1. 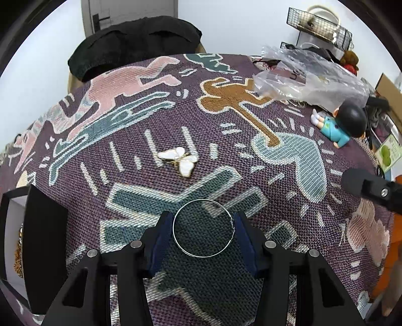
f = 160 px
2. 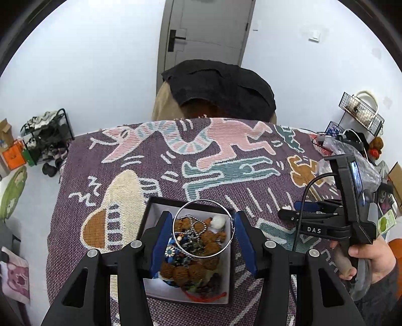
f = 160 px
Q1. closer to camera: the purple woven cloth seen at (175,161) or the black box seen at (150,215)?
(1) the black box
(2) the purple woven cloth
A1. (1)

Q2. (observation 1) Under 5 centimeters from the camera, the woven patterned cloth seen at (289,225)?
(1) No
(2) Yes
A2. (1)

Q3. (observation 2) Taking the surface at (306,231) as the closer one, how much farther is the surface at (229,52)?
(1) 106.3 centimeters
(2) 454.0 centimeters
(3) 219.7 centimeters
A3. (1)

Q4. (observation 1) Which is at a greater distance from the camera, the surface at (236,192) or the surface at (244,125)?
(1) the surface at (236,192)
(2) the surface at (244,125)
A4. (2)

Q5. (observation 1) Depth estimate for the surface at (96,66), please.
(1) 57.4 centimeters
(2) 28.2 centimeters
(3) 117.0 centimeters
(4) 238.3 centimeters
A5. (2)

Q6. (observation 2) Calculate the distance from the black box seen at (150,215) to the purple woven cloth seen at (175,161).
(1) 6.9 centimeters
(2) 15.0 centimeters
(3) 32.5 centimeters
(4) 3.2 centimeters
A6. (2)

